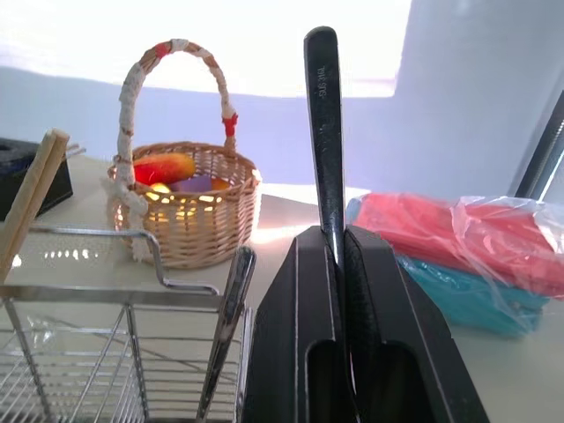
- From where this photo was taken, how far away is the metal spoon at 323,133?
- ~9 cm.
- How long is the metal spoon at 323,133 in actual size?
- ~6 cm.
